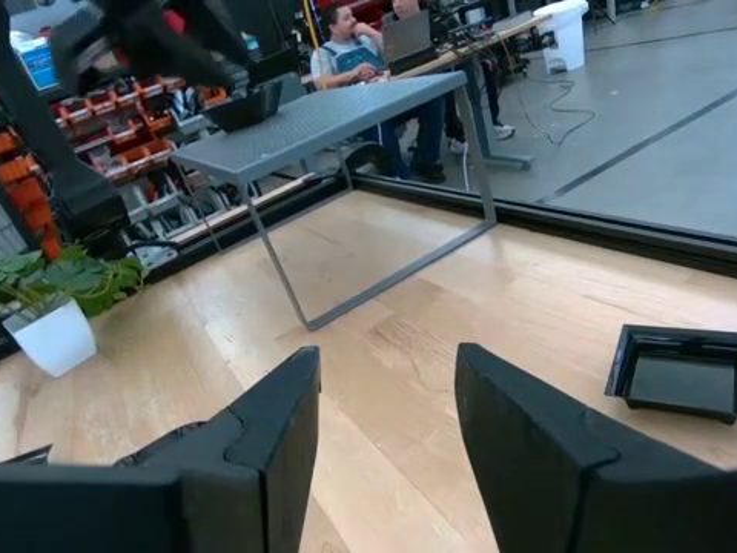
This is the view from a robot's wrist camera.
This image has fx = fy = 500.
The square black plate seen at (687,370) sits 240 millimetres from the gripper's fingertips.
